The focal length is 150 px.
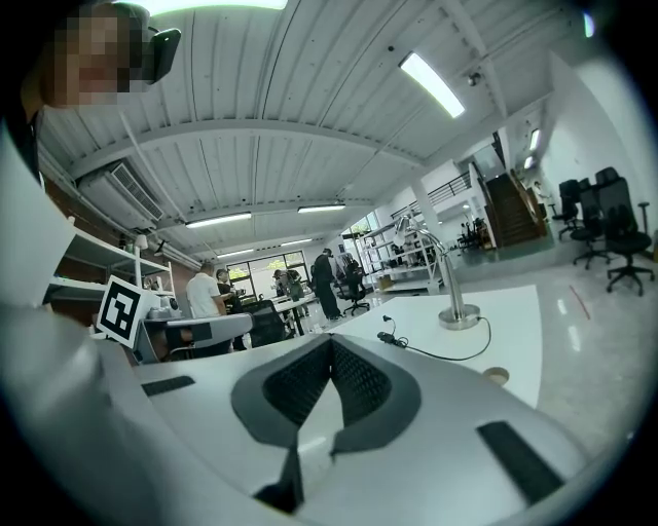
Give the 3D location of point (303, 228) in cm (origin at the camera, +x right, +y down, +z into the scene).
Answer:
(-86.6, -95.3, 472.6)

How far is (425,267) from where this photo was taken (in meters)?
2.96

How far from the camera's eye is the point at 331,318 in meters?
3.22

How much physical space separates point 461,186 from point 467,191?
227 mm

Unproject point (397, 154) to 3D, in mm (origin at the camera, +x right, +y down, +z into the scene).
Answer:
(1158, -1850, 2323)

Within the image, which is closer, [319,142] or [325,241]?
[319,142]

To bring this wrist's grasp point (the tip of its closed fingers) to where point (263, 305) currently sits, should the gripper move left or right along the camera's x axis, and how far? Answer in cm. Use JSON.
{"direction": "left", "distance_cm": 74.4}

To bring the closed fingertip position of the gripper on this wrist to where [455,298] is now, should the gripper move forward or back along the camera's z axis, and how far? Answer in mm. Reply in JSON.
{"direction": "forward", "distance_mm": 315}

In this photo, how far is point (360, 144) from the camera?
6.285 ft

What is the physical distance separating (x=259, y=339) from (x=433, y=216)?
12.465ft

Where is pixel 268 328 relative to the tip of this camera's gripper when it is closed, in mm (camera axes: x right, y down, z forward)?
(-692, 716, 1471)

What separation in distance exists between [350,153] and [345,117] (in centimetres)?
72.8

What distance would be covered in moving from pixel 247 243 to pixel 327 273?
106.78 inches

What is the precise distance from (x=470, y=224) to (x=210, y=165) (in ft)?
19.88

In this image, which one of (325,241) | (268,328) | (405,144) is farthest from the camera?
(325,241)

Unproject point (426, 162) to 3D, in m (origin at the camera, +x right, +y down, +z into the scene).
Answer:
(2.059, -2.107, 2.766)

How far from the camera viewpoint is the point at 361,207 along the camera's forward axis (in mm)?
4190

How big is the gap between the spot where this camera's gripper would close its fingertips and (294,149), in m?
2.48

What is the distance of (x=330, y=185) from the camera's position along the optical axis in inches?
122.41

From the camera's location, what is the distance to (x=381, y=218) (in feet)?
16.47

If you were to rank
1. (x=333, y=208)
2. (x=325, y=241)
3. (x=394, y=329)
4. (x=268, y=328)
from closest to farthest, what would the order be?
(x=394, y=329) < (x=268, y=328) < (x=333, y=208) < (x=325, y=241)

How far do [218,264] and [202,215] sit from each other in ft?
7.04

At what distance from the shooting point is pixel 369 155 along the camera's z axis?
241.4 centimetres

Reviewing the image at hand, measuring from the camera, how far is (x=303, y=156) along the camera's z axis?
2.11m

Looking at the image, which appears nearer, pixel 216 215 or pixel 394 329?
pixel 394 329

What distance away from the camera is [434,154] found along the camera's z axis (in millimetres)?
2554

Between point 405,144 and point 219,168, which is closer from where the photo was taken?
point 219,168
